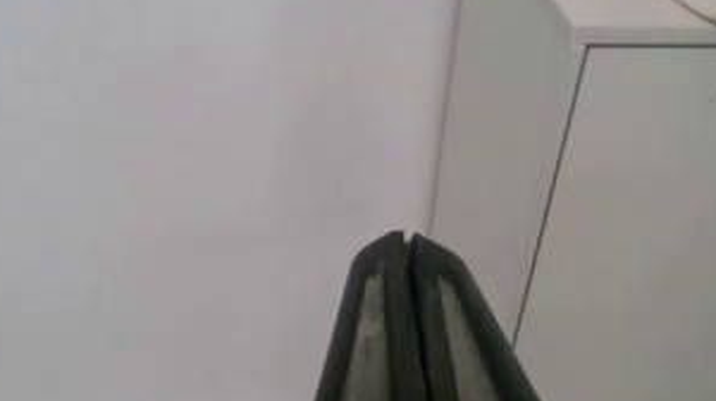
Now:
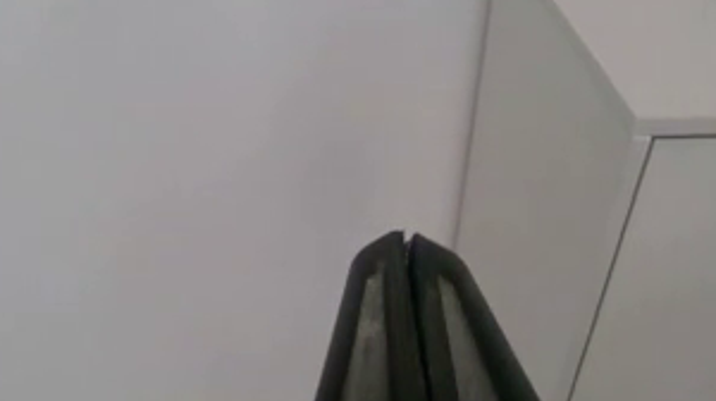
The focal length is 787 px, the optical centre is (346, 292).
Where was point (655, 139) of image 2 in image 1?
[589, 48]
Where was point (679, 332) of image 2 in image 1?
[620, 230]
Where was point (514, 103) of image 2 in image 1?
[486, 44]
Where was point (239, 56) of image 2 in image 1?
[243, 5]
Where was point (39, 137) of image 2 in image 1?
[61, 77]
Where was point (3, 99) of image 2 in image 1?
[30, 41]
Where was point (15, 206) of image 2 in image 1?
[37, 143]
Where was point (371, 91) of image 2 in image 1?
[360, 40]
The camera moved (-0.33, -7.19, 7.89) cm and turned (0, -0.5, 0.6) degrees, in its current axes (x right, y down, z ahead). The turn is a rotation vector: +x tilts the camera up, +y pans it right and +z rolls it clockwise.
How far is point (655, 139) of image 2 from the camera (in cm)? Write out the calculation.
In image 1: (589, 48)
Lens distortion: small
Corrected for the turn = (589, 48) rotated by (0, 0.5, -0.6) degrees = (594, 45)
Disparity in y = 45 − 139 = -94 px
Pixels from centre = 45 − 292 = -247 px
Depth = (focal length × move down − pixels from centre × move ahead) ÷ disparity = (787 × (-7.19) − (-247) × 7.89) ÷ (-94) = (-5658.53 − (-1948.83)) ÷ (-94) = -3709.7 ÷ (-94) = 39.5 cm
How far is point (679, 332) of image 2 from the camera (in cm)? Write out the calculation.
In image 1: (620, 230)
Lens distortion: small
Corrected for the turn = (620, 230) rotated by (0, 0.5, -0.6) degrees = (627, 227)
Disparity in y = 227 − 332 = -105 px
Pixels from centre = 227 − 292 = -65 px
Depth = (focal length × move down − pixels from centre × move ahead) ÷ disparity = (787 × (-7.19) − (-65) × 7.89) ÷ (-105) = (-5658.53 − (-512.85)) ÷ (-105) = -5145.68 ÷ (-105) = 49.0 cm
